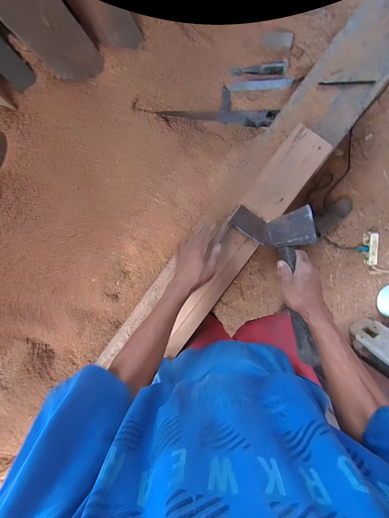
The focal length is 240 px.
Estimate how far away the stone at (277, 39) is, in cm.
79.8
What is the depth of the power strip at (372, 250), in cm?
114.5
